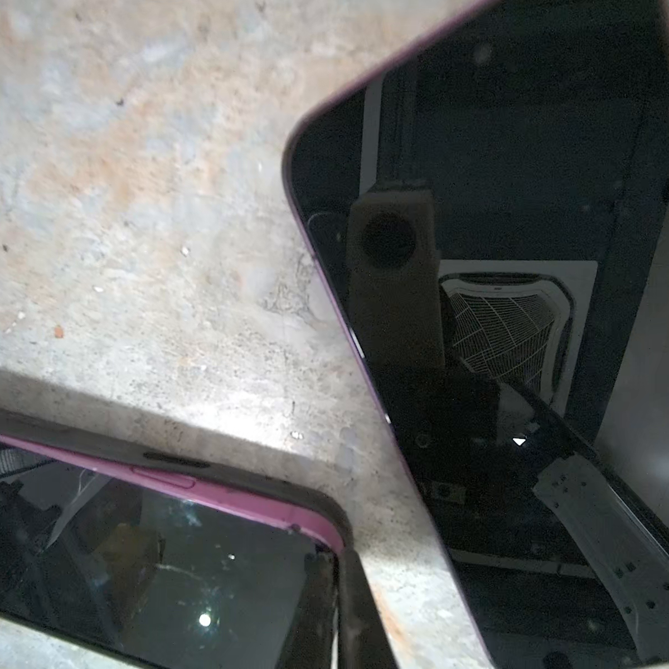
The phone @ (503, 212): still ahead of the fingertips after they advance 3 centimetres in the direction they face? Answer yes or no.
no
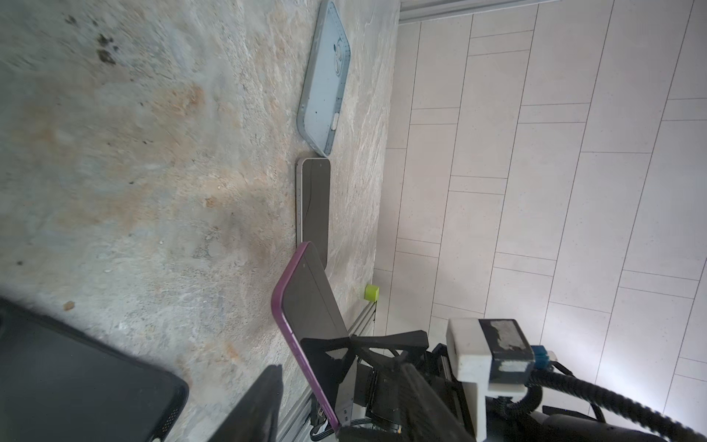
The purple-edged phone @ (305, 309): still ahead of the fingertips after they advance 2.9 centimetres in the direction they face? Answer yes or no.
yes
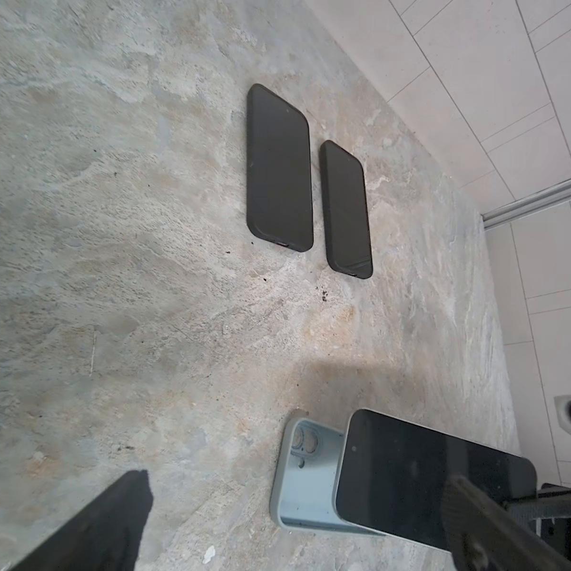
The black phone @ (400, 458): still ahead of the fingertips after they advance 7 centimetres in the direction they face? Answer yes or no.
yes
